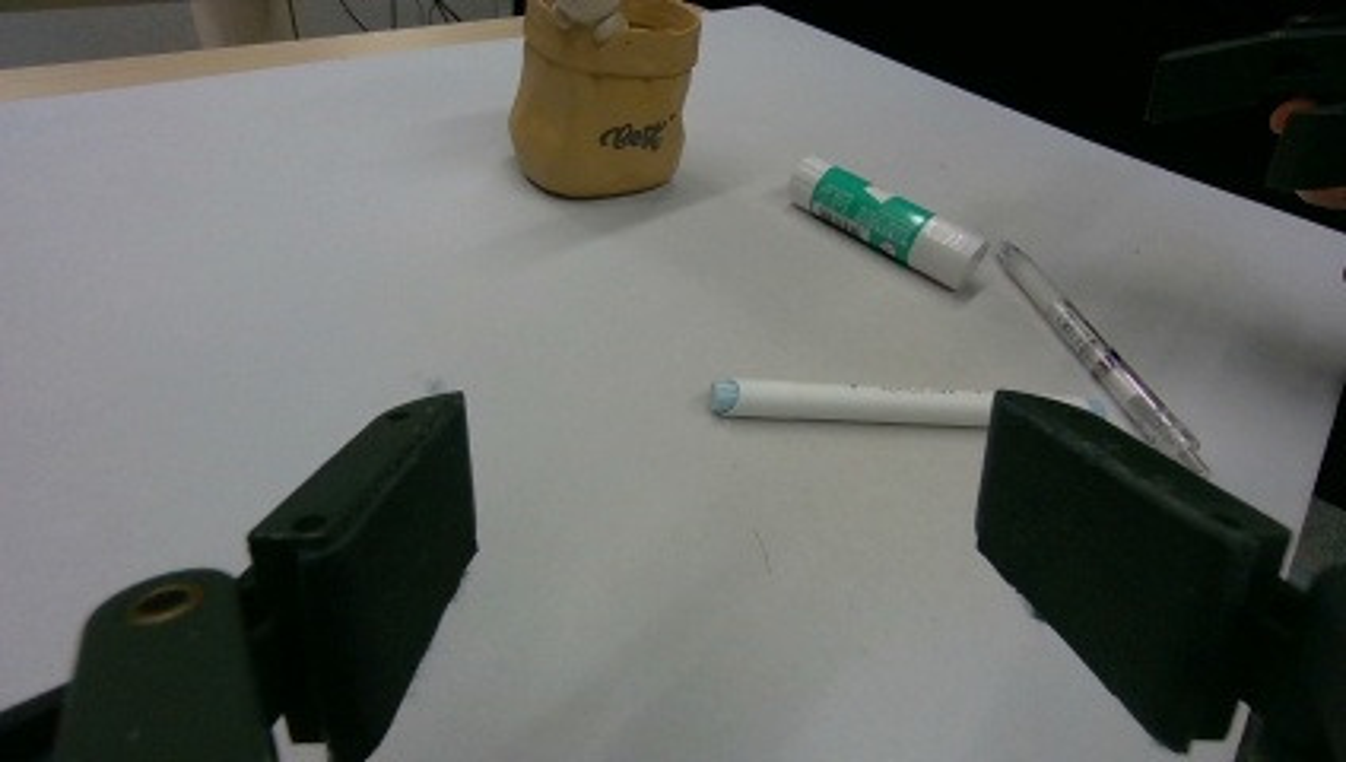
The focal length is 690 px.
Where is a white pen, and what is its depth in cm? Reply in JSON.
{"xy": [1134, 395], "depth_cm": 26.1}
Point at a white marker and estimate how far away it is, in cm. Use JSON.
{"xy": [744, 398], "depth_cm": 22.5}
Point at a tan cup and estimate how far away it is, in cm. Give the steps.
Pixel: (595, 119)
Edge pixels: (520, 83), (681, 106)
Size in pixels = sqrt((681 - 520)^2 + (106 - 83)^2) = 163 px
Actual size ≈ 7.2 cm
Distance = focal length * actual size / size in pixels = 690 * 7.2 / 163 = 30.5 cm
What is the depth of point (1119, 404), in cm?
27.1
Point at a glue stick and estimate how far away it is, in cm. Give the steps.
Pixel: (938, 246)
Edge pixels: (792, 176), (973, 267)
Size in pixels = sqrt((973 - 792)^2 + (267 - 176)^2) = 203 px
Actual size ≈ 9.7 cm
Distance = focal length * actual size / size in pixels = 690 * 9.7 / 203 = 33.0 cm
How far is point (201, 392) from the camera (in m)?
0.206
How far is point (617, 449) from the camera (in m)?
0.214
